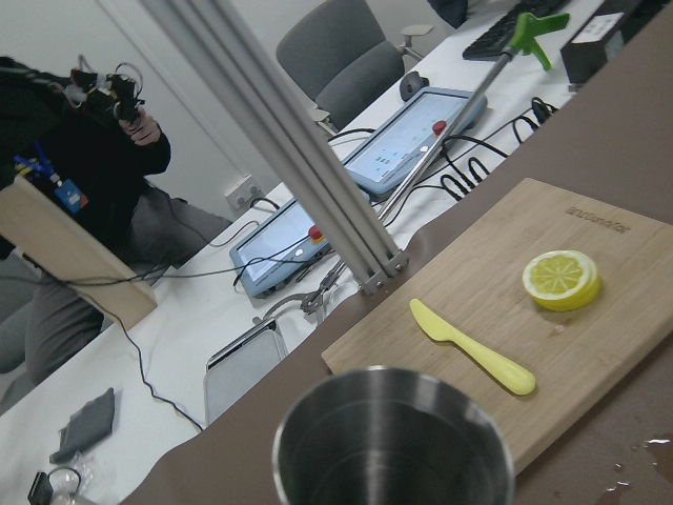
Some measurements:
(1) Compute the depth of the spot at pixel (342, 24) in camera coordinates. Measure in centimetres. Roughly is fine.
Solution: 189 centimetres.
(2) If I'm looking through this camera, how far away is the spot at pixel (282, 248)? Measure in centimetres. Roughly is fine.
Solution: 97 centimetres.
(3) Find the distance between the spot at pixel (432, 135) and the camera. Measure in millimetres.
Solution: 1001 millimetres.
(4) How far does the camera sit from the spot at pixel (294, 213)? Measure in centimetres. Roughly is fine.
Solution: 105 centimetres.
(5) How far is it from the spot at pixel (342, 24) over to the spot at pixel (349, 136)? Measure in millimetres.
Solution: 852 millimetres.
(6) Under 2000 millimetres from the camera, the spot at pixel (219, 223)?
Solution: Yes.
